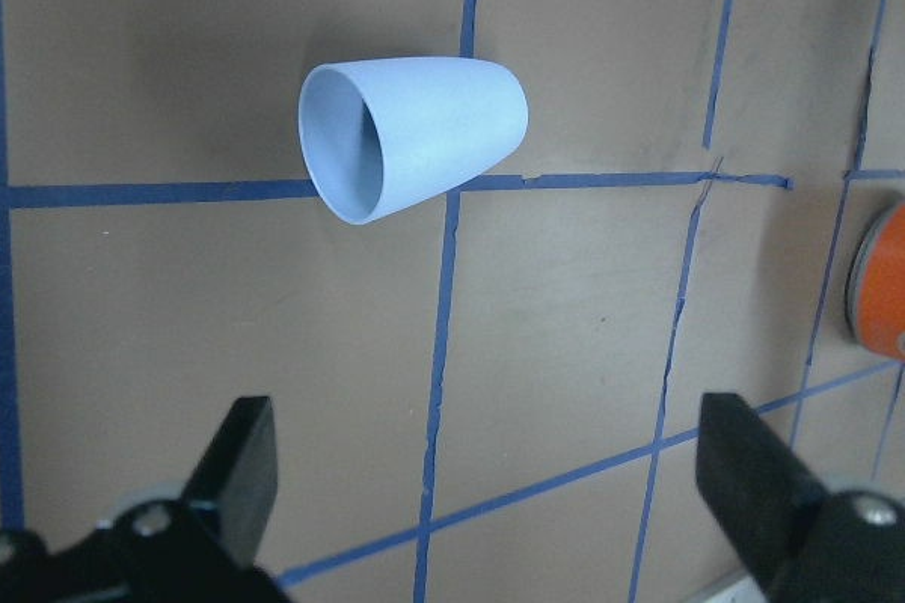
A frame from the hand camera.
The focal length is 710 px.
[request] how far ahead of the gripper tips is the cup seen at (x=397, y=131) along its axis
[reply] 17.1 centimeters.
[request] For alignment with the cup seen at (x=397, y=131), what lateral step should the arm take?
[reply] Left by 3.2 centimeters.
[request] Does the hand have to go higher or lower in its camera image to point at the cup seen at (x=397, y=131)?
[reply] Up.
